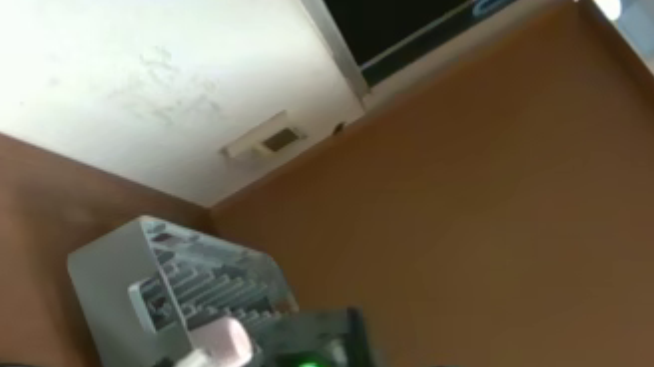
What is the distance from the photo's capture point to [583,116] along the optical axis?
1.18 metres

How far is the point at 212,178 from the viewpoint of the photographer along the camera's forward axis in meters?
1.16

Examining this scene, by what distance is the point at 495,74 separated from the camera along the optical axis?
1228 mm

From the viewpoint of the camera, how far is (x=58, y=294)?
644mm

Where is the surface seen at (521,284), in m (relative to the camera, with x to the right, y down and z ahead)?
(0.321, 0.170, 1.139)

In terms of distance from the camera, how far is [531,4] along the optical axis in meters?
1.25

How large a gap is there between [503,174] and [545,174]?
6.7 centimetres

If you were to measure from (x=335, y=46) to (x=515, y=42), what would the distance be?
40.9 centimetres

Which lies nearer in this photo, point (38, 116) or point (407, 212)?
point (38, 116)

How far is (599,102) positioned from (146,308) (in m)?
0.87

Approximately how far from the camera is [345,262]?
1210mm

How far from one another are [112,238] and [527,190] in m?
0.75

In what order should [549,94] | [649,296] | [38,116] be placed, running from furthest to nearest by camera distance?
[549,94] > [649,296] > [38,116]

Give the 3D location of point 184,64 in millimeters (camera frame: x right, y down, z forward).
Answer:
(-177, -146, 788)

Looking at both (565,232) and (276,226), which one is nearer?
(565,232)

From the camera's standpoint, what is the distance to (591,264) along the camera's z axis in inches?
44.21

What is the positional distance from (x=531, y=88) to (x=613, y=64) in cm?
13.5

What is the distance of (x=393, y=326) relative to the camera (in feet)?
3.82

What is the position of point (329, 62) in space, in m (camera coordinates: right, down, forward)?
(0.001, -0.182, 0.994)

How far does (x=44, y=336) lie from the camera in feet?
1.93

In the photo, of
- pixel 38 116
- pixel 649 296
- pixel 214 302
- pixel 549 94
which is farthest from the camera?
pixel 549 94

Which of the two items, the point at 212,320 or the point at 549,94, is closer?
the point at 212,320

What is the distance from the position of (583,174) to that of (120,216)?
0.77m
